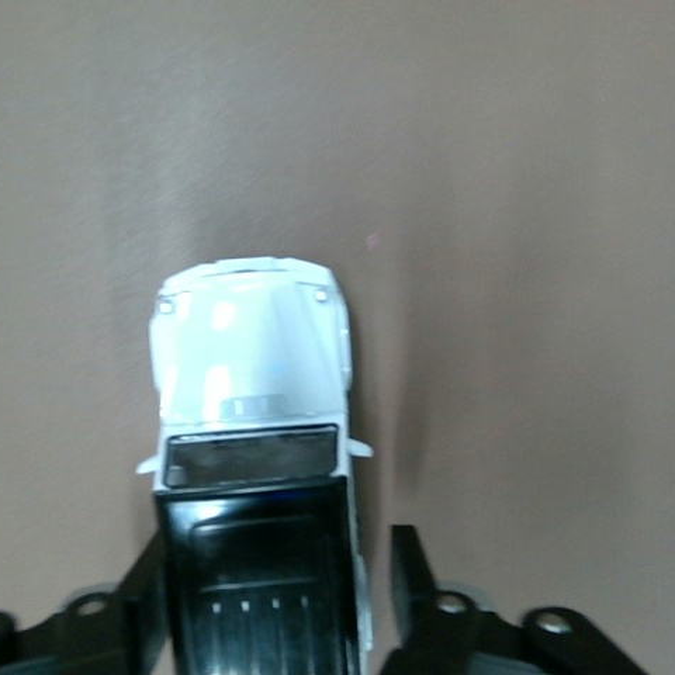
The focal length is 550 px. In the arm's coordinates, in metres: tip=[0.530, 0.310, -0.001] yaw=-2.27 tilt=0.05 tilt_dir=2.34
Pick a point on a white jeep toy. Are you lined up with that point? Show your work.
White jeep toy: at (252, 366)
Going straight down, the gripper lands at: (287, 549)
Error right in the picture ≈ -0.007 m
Error up in the picture ≈ 0.058 m
Picture right, in the arm's axes = (cos(yaw), sin(yaw)) = (cos(-2.27), sin(-2.27)) = (-0.644, -0.765)
Picture up, in the arm's axes = (-sin(yaw), cos(yaw)) = (0.765, -0.644)
Move = error right × picture right + error up × picture up = -0.007 × (-0.644, -0.765) + 0.058 × (0.765, -0.644) = (0.049, -0.032) m
Goal = tip + move = (0.530, 0.310) + (0.049, -0.032) = (0.579, 0.278) m
Distance to move = √(0.049² + (-0.032)²) = 0.059 m
Lined up (within 0.02 m)? 0.059 ≥ 0.02, so no
